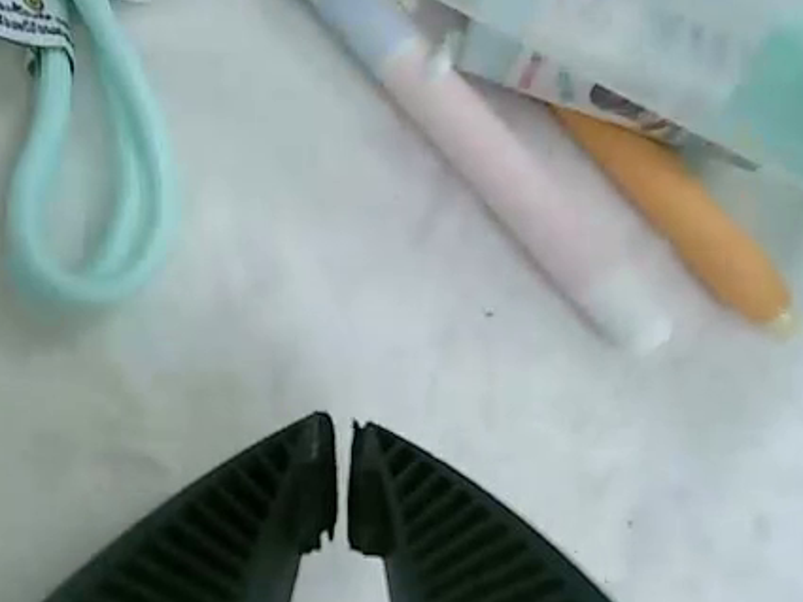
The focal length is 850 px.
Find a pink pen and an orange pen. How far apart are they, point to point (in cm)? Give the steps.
Pink pen: pixel (505, 180), depth ≈ 15.5 cm
Orange pen: pixel (675, 219), depth ≈ 15.9 cm
Gap in the image plane ≈ 3.3 cm
Depth gap = 15.9 - 15.5 = 0.4 cm
Total distance = sqrt(gap in the image plane^2 + depth gap^2) = sqrt(3.3^2 + 0.4^2) = 3.3 cm
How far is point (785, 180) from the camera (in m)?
0.17
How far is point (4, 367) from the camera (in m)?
0.15
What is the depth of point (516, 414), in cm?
15.3
